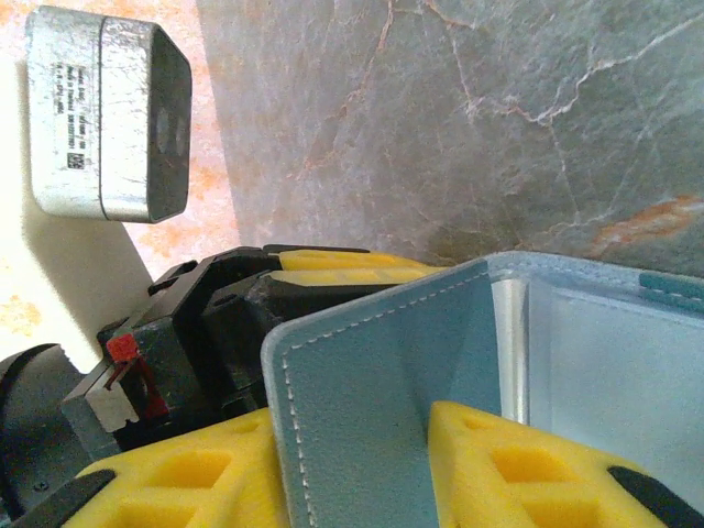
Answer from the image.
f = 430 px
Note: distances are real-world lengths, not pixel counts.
Measure the straight-line distance from pixel (623, 34) to pixel (465, 466). approximately 80 millimetres
Check whether the distance from the camera to pixel (526, 157) is below 200 millimetres. (yes/no) yes
Estimate the real-world distance between pixel (607, 161) and pixel (680, 400). approximately 47 millimetres
Along the viewing direction, how far away is pixel (331, 174)? approximately 223 millimetres
